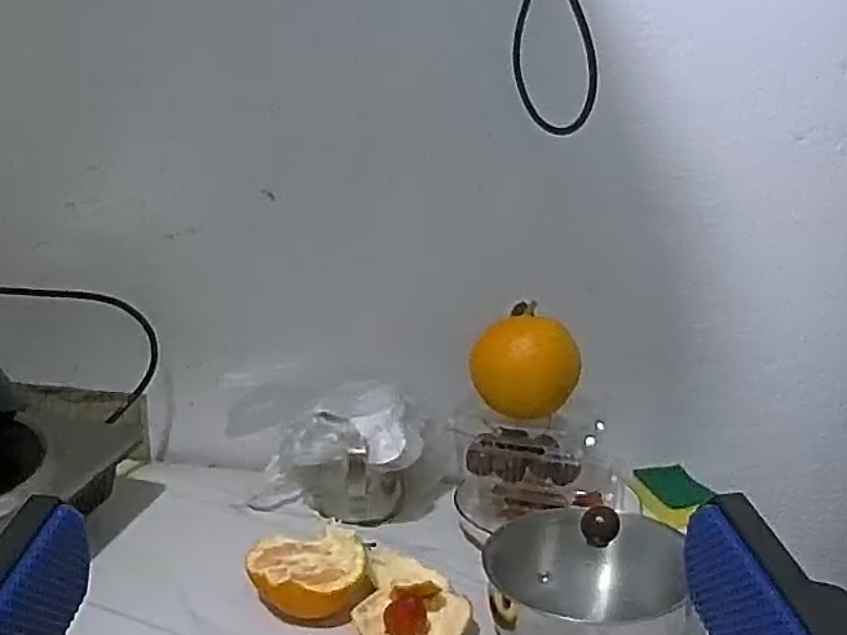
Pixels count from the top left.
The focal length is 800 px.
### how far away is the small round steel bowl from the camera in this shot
20.9 in

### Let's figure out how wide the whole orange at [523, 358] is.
3.6 in

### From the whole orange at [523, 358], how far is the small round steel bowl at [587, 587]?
7.8 in

